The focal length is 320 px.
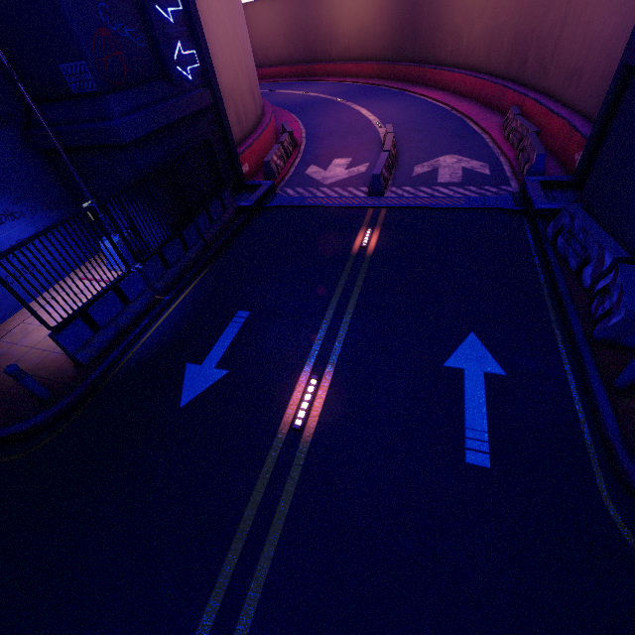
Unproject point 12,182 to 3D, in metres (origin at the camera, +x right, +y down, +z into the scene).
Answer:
(-8.74, -3.88, 9.09)

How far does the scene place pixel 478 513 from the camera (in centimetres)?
456

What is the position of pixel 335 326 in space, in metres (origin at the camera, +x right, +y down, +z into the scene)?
(0.44, 0.23, 7.64)

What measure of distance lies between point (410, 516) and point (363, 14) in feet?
136

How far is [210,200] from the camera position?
11.1 meters

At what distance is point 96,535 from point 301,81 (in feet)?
151

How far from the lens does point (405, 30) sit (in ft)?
89.4

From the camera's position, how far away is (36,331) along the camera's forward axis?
873 cm

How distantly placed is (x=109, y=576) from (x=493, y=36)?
2826 centimetres

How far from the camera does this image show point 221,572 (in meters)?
4.45

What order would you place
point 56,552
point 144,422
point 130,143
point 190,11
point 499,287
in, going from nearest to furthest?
point 56,552 < point 144,422 < point 499,287 < point 130,143 < point 190,11

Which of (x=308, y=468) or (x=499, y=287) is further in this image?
(x=499, y=287)

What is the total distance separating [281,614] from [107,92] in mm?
11864

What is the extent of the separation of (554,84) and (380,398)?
1707 centimetres

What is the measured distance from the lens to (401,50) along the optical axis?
2845 cm

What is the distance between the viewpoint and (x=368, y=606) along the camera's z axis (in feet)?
13.1

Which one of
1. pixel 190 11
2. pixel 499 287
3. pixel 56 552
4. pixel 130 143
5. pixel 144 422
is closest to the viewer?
pixel 56 552

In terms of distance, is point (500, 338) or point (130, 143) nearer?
point (500, 338)

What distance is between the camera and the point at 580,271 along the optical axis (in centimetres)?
755

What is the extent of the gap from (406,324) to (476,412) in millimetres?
2429

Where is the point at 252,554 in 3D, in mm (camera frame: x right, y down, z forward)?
(-933, 3398, 4559)

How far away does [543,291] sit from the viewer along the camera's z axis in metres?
7.60

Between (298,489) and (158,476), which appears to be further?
(158,476)
